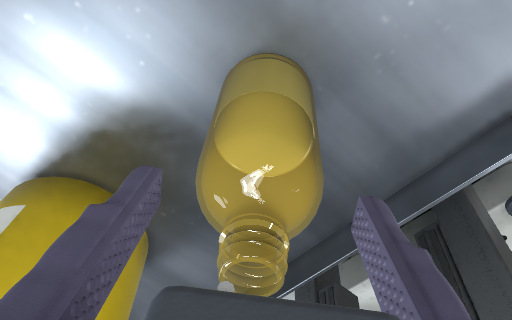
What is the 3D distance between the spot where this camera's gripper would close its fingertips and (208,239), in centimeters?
19.3

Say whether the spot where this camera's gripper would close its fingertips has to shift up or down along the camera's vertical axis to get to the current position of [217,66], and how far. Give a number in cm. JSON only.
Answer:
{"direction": "up", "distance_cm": 7.6}

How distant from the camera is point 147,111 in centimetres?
27.9

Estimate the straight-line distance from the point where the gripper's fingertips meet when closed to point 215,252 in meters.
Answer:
0.204

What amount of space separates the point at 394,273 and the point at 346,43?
0.534 ft

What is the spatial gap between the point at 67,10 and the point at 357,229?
8.29 inches

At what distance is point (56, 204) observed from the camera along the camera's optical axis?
28.7 cm

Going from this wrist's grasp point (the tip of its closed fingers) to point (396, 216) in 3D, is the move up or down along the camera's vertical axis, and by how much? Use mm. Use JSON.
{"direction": "down", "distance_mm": 24}

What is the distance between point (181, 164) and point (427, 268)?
21.5 cm

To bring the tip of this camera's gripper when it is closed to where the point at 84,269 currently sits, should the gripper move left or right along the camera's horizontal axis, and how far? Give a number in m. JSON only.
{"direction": "left", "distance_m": 0.043}

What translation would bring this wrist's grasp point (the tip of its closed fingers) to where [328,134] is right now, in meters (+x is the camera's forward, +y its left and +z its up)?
(0.112, -0.050, 0.034)

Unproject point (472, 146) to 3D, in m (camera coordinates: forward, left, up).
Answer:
(0.273, -0.147, 0.009)

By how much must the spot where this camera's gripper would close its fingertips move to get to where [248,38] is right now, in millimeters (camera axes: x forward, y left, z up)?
(77, 6, 91)

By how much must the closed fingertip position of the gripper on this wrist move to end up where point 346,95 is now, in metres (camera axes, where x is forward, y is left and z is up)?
(0.095, -0.058, 0.059)

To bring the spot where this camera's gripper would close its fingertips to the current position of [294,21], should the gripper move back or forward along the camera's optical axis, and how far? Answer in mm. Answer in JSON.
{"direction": "forward", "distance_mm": 70}

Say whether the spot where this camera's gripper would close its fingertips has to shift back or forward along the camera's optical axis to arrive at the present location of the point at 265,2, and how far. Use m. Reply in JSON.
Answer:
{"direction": "forward", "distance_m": 0.064}

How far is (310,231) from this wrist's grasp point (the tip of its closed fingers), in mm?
178

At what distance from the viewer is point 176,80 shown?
0.264 meters

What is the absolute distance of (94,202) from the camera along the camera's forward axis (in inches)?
11.93

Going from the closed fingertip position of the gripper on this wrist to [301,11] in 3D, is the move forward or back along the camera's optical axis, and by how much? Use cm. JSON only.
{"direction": "forward", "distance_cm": 6.6}
